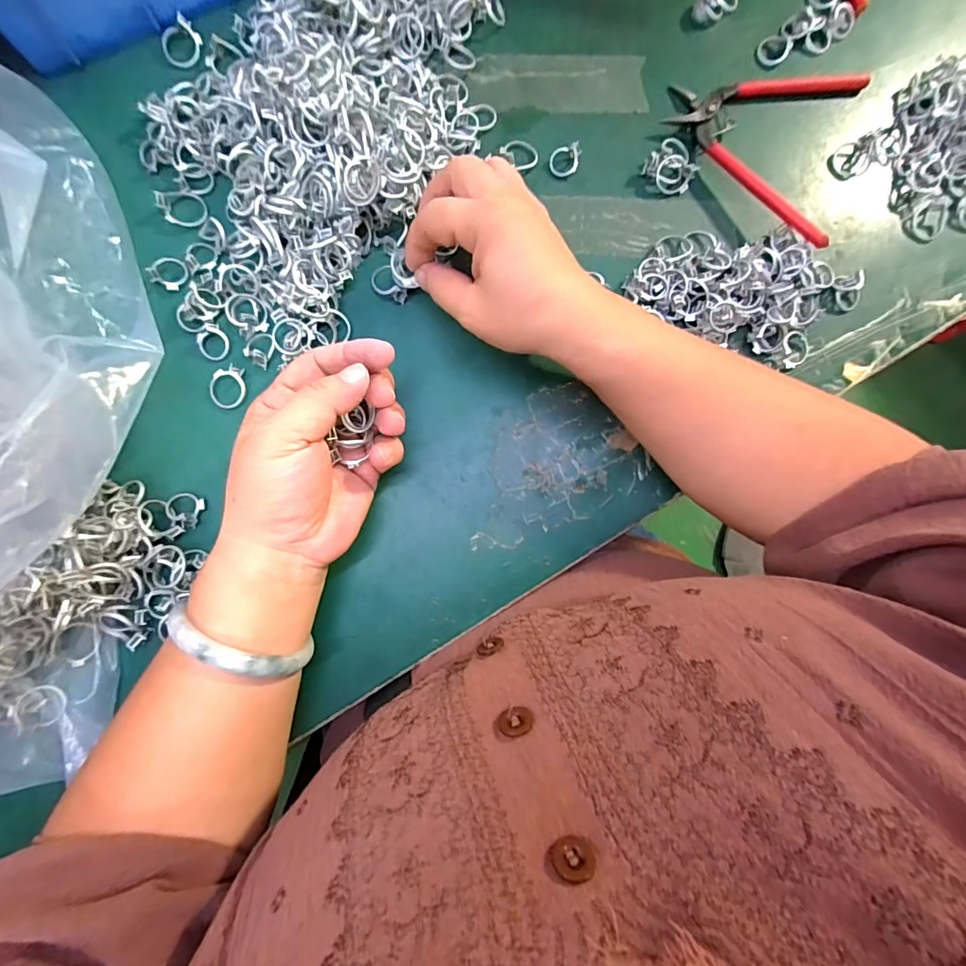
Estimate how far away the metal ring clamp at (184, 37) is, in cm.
30.3
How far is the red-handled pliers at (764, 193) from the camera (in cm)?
31.6
